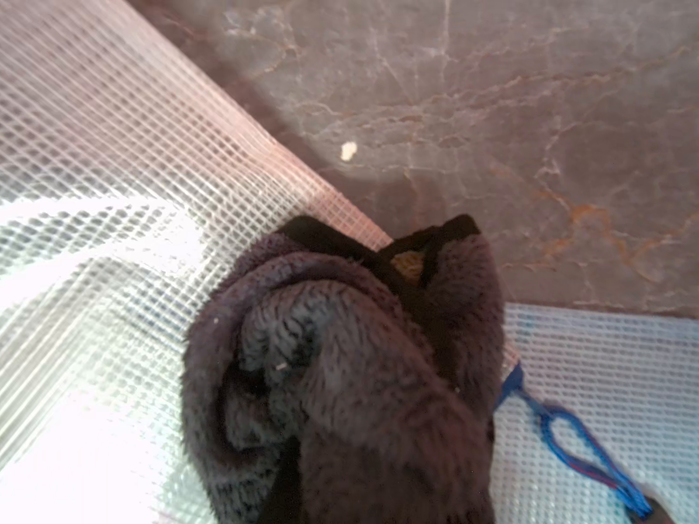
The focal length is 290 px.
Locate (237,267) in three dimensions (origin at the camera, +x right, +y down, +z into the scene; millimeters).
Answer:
(-30, 1, 77)

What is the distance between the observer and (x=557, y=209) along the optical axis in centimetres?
11.9

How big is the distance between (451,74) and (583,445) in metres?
0.144

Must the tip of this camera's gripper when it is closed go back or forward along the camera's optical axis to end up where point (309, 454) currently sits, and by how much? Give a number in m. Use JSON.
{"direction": "back", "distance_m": 0.038}

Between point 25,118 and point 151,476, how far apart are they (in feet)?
0.354

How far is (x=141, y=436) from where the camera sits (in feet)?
0.292

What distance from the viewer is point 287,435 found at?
0.070m

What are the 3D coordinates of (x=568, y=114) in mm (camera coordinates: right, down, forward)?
(89, -56, 121)

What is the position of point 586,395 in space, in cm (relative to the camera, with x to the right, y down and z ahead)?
(9.2, 4.8, 11.6)

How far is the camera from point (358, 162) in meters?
0.115

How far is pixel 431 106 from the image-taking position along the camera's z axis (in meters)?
0.118

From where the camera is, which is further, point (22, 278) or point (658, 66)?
point (658, 66)

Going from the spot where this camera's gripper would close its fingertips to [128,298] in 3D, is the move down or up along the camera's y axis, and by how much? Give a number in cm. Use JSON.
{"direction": "up", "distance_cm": 4.0}

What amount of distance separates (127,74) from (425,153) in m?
0.107

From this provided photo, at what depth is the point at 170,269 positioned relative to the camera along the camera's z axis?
8.8cm

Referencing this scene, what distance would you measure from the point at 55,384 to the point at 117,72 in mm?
93

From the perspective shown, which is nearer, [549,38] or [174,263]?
[174,263]

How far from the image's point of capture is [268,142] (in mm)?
108

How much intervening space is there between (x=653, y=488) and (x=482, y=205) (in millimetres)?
120

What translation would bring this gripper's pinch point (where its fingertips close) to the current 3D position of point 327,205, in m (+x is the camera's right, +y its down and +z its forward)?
(-0.007, -0.070, 0.014)

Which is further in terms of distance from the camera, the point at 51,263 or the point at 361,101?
the point at 361,101

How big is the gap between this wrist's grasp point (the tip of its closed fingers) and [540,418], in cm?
7.7

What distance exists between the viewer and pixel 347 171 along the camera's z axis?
114 mm

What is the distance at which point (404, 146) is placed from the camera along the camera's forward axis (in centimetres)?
11.6

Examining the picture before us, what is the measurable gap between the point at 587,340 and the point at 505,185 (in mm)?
65
